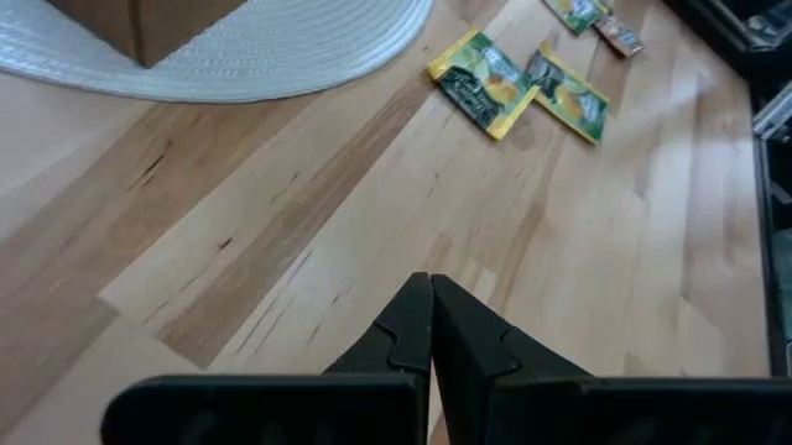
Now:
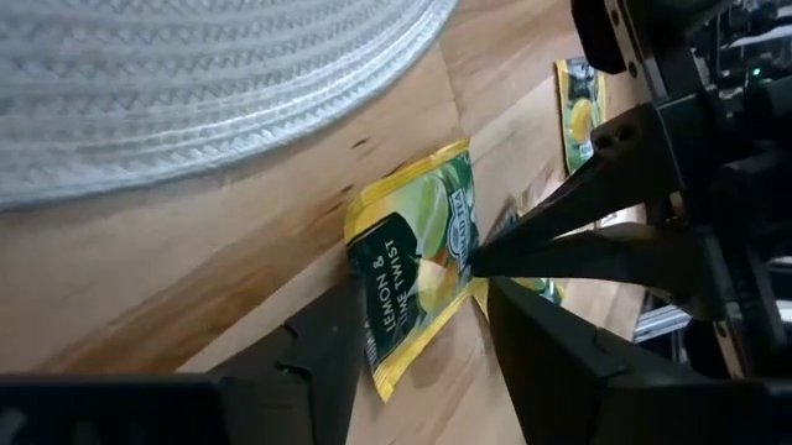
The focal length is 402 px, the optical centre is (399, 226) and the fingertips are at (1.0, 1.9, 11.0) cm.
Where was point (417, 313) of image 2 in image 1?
[497, 104]
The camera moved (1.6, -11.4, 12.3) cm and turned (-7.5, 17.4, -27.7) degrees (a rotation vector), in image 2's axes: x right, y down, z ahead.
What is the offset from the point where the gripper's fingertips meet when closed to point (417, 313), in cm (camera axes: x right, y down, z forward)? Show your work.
Match in image 1: (497, 104)
Lens distortion: small
With the camera's turn undone = (497, 104) rotated by (7.5, -17.4, 27.7) degrees = (436, 85)
Disparity in y = 85 - 313 = -228 px
Pixels from centre = 85 - 226 = -141 px
Depth = (focal length * move down - pixels from centre * move ahead) / disparity = (402 * (-11.4) - (-141) * 12.3) / (-228) = (-4582.8 - (-1734.3)) / (-228) = -2848.5 / (-228) = 12.5 cm
Right of the camera = (x - centre x) * depth / focal length = (417 - 399) * 12.5 / 402 = 0.6 cm
Down from the camera = (y - centre y) * depth / focal length = (313 - 226) * 12.5 / 402 = 2.7 cm
From the fingertips = (right, down, depth) - fingertips = (0.6, 2.7, 12.5) - (1.0, 1.9, 11.0) = (-0.4, 0.8, 1.5) cm
Would closing now pinch that exact spot? maybe
